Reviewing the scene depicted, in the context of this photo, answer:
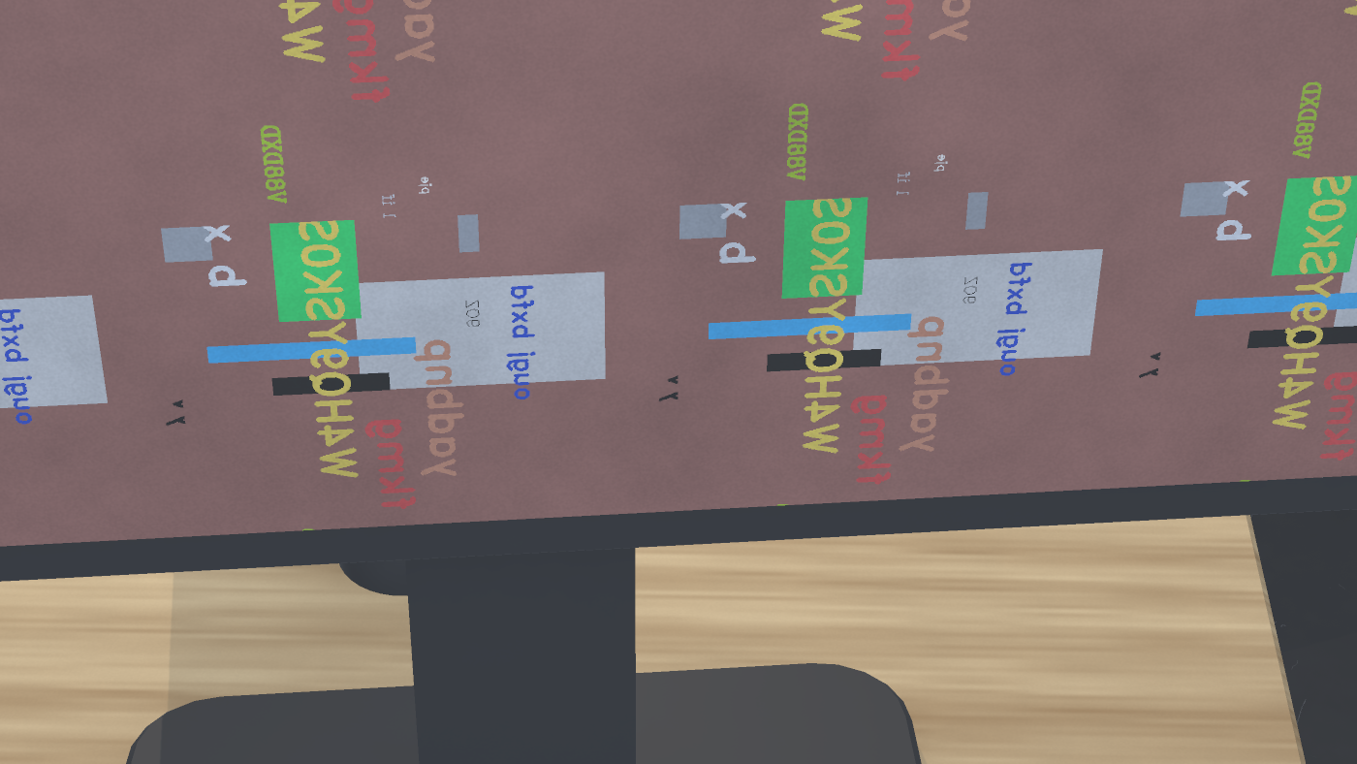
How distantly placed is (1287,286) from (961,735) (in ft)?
0.715

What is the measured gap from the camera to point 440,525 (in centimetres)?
65.8

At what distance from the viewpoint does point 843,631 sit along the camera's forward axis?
0.842 m

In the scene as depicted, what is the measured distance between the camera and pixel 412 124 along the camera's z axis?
1.935ft

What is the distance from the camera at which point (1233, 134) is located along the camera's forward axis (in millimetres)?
610

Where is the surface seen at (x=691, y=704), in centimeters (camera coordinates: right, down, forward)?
(0.4, 9.1, 80.3)

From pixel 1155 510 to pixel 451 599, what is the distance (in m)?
0.170

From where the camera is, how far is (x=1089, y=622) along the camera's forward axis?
0.846 metres

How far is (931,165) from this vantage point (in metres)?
0.608

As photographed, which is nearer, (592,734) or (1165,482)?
(1165,482)

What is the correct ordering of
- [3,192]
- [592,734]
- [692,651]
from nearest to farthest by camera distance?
[3,192] → [592,734] → [692,651]

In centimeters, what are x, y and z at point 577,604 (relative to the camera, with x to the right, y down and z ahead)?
(-2.5, 5.4, 69.0)

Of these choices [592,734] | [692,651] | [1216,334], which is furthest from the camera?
[692,651]

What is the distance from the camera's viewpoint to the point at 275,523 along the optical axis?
653mm

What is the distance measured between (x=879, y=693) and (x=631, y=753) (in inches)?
4.29

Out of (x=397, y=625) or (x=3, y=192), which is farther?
(x=397, y=625)

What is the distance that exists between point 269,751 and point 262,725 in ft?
0.035

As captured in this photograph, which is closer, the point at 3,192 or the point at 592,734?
the point at 3,192

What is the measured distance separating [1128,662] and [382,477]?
279 mm

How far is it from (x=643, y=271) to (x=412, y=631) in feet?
0.411

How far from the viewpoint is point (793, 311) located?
0.629 m

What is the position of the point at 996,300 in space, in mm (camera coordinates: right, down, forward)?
(71, -18, 632)

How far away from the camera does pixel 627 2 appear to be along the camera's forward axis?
577 millimetres
